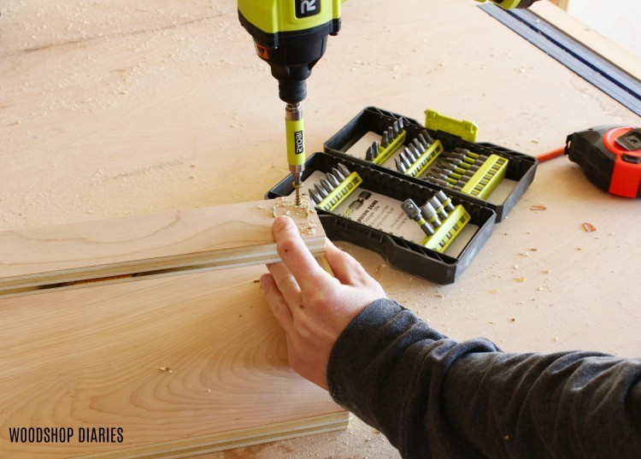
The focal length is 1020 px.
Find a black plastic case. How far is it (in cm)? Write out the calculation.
Location: (409, 189)
Opposite edges: (284, 179), (502, 217)
Span in pixels = sqrt((502 - 284)^2 + (217 - 179)^2) = 221 px
True span: about 14.8 cm
Distance = focal length * true span / span in pixels = 1020 * 14.8 / 221 = 68.3 cm
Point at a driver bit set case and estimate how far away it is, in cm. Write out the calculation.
Location: (412, 189)
Opposite edges: (284, 179), (520, 197)
Span in pixels = sqrt((520 - 284)^2 + (197 - 179)^2) = 237 px
True span: about 16.2 cm
Distance = focal length * true span / span in pixels = 1020 * 16.2 / 237 = 69.7 cm
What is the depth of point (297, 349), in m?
0.56
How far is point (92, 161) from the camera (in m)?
0.74
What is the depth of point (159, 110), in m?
0.79
